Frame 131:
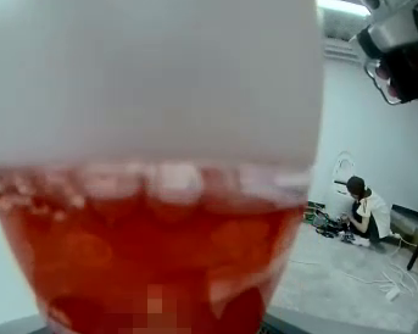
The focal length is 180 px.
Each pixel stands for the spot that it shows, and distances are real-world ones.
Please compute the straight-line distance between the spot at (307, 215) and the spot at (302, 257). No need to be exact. Just about 1.1 metres.
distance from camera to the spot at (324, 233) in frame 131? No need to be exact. Maybe 1.9 metres.
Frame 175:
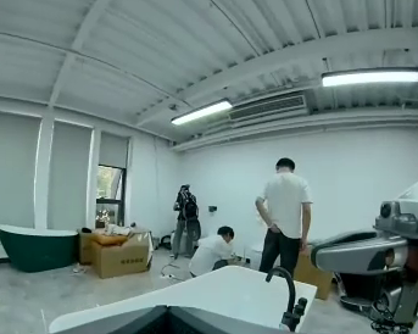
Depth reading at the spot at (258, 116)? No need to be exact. Looks like 3.3 metres.
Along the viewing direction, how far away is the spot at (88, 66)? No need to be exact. Around 2.0 metres.
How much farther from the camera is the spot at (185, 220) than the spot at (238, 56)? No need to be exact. Around 1.0 metres, I think.
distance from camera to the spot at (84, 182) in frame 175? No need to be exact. Somewhere near 2.9 metres.
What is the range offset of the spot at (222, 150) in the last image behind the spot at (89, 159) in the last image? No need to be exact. Just about 1.2 metres.
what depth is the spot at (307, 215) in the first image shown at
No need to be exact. About 2.3 metres.
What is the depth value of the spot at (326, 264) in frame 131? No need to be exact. 1.3 metres, roughly.
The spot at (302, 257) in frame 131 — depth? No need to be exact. I'd say 1.4 metres.
